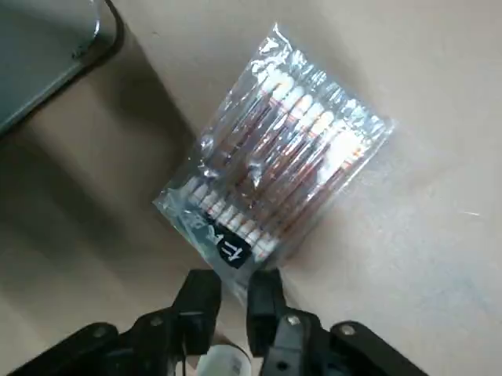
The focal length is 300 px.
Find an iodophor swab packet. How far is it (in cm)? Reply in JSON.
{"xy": [274, 164], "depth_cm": 15.4}
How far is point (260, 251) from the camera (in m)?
0.164
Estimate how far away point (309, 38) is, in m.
0.138
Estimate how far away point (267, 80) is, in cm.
14.4
